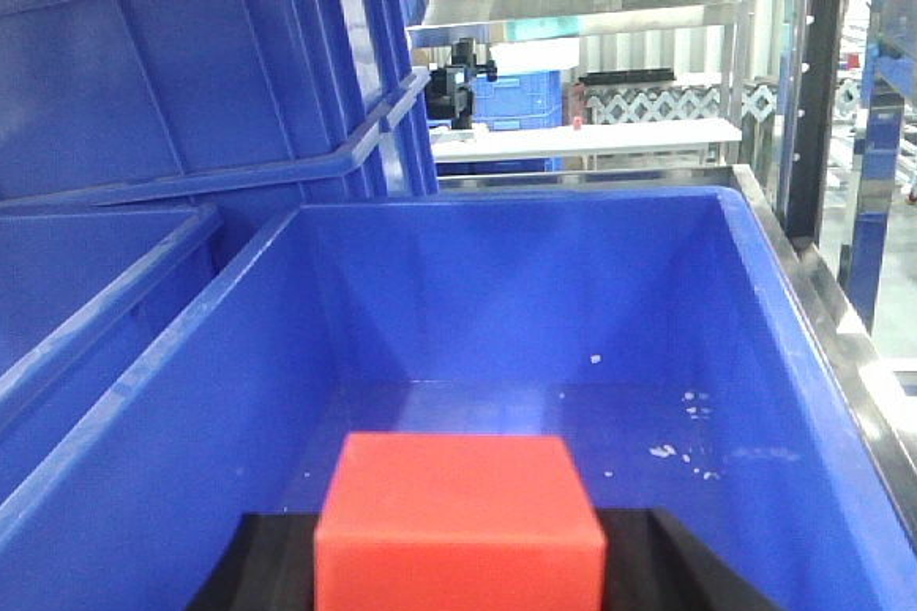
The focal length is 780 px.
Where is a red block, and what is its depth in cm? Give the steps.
Position in the image: (460, 592)
Opposite edges: (314, 595), (603, 595)
Span in the image = 603 - 314 = 289 px
Real span ≈ 3.1 cm
Distance = focal length × real span / span in the image = 780 × 3.1 / 289 = 8.4 cm
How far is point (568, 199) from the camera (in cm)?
58.9
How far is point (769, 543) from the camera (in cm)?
40.2
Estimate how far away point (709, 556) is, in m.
0.088
